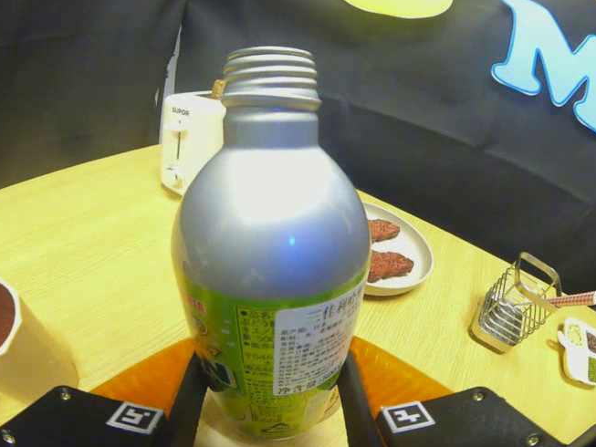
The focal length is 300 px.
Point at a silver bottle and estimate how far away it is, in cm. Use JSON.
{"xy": [270, 228], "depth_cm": 7.2}
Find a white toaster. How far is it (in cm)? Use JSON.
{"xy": [187, 136], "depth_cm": 40.2}
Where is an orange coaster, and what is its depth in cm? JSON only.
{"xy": [142, 381], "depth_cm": 9.3}
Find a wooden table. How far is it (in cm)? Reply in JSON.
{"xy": [92, 246], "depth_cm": 34.6}
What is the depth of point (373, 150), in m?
0.62
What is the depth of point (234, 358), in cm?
8.8
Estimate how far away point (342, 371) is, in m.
0.11
